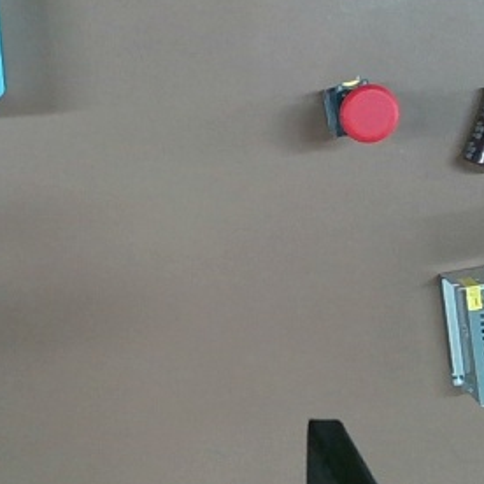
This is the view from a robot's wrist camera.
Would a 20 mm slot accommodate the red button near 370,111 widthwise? No
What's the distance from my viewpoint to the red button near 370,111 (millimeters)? Around 448 mm
